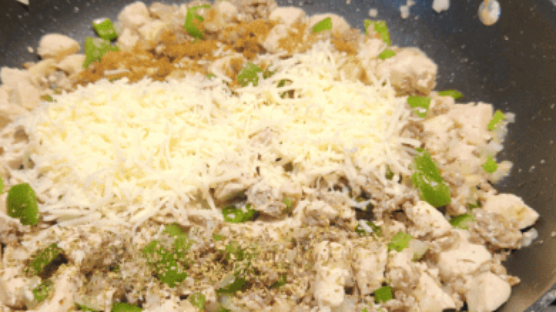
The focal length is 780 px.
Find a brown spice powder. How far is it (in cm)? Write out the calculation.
Location: (181, 53)
Edges: (73, 79), (310, 42)
Size in pixels = √((310 - 73)² + (79 - 42)²) = 240 px
Real size ≈ 12.3 cm
Depth = focal length · real size / size in pixels = 780 · 12.3 / 240 = 40.0 cm
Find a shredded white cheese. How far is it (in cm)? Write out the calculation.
Location: (210, 138)
Edges: (33, 164), (407, 107)
Size in pixels = √((407 - 33)² + (164 - 107)²) = 378 px
Real size ≈ 17.0 cm
Depth = focal length · real size / size in pixels = 780 · 17.0 / 378 = 35.1 cm
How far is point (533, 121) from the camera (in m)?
0.36
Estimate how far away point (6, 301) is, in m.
0.31
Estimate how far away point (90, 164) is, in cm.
34.0
